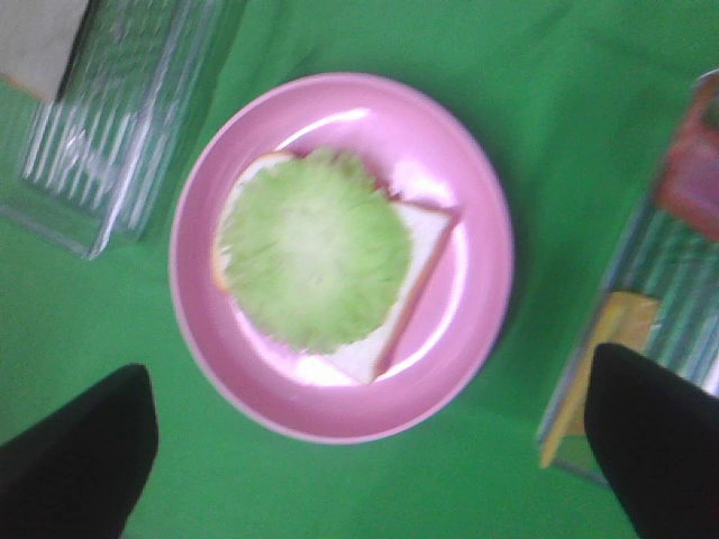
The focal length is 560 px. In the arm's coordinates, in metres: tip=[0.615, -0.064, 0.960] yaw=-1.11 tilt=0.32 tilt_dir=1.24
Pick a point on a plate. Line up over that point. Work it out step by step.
Plate: pixel (420, 152)
Going straight down, the gripper lands at: (432, 259)
Offset right in the image: about -0.011 m
Offset up in the image: about 0.059 m
Image right, in the arm's axes = (cos(yaw), sin(yaw)) = (cos(-1.11), sin(-1.11)) = (0.445, -0.896)
Image up, in the arm's axes = (-sin(yaw), cos(yaw)) = (0.896, 0.445)
Move = offset right * image right + offset up * image up = -0.011 * (0.445, -0.896) + 0.059 * (0.896, 0.445) = (0.048, 0.036) m
New position = tip + move = (0.615, -0.064) + (0.048, 0.036) = (0.663, -0.028) m
Distance to move = sqrt(0.048^2 + 0.036^2) = 0.060 m
Lined up to begin with (within 0.02 m)? 0.060 >= 0.02, so no
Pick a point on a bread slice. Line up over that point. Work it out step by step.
Bread slice: pixel (361, 359)
Going straight down, the gripper lands at: (432, 259)
Offset right in the image: about -0.040 m
Offset up in the image: about -0.060 m
Image right, in the arm's axes = (cos(yaw), sin(yaw)) = (cos(-1.11), sin(-1.11)) = (0.445, -0.896)
Image up, in the arm's axes = (-sin(yaw), cos(yaw)) = (0.896, 0.445)
Move = offset right * image right + offset up * image up = -0.040 * (0.445, -0.896) + (-0.060) * (0.896, 0.445) = (-0.072, 0.009) m
New position = tip + move = (0.615, -0.064) + (-0.072, 0.009) = (0.543, -0.055) m
Distance to move = sqrt((-0.072)^2 + 0.009^2) = 0.073 m
Lined up to begin with (within 0.02 m)? 0.073 >= 0.02, so no
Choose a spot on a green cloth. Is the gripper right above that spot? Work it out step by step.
Green cloth: pixel (570, 90)
Going straight down, the gripper lands at: (432, 259)
Offset right in the image: about 0.070 m
Offset up in the image: about 0.093 m
Image right, in the arm's axes = (cos(yaw), sin(yaw)) = (cos(-1.11), sin(-1.11)) = (0.445, -0.896)
Image up, in the arm's axes = (-sin(yaw), cos(yaw)) = (0.896, 0.445)
Move = offset right * image right + offset up * image up = 0.070 * (0.445, -0.896) + 0.093 * (0.896, 0.445) = (0.114, -0.021) m
New position = tip + move = (0.615, -0.064) + (0.114, -0.021) = (0.729, -0.085) m
Distance to move = sqrt(0.114^2 + (-0.021)^2) = 0.116 m
Lined up (within 0.02 m)? 0.116 >= 0.02, so no
